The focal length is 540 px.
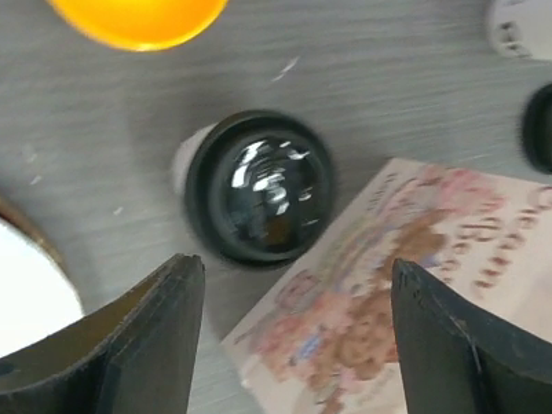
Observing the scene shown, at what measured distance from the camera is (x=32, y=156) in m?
0.36

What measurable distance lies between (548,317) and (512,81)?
0.33 metres

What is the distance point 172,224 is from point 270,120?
146 millimetres

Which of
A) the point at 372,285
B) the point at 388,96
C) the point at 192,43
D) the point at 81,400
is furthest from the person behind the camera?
the point at 388,96

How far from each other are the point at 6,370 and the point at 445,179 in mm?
341

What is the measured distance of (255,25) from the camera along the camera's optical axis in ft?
1.29

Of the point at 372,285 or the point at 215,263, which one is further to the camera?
the point at 215,263

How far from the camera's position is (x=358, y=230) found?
0.41 m

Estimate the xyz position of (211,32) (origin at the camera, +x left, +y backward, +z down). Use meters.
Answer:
(0.045, -0.383, -0.124)

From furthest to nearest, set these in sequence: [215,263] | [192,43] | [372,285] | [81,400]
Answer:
[215,263] > [192,43] > [372,285] > [81,400]

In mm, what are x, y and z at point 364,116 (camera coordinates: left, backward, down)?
(-72, -438, -74)

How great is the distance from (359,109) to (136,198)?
0.616 ft

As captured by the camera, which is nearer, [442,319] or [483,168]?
[442,319]

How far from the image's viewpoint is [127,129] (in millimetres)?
375

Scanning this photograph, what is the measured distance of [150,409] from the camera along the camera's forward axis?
10.3 centimetres

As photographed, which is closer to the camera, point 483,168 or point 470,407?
point 470,407

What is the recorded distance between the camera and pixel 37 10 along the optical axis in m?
0.34

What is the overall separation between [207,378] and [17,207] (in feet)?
0.63

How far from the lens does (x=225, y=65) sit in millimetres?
391

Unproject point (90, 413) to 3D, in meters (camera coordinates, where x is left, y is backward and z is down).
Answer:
(0.025, -0.075, 0.028)

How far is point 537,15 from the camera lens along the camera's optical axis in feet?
1.33

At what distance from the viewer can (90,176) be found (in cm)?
37.2

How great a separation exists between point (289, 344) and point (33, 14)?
267 millimetres
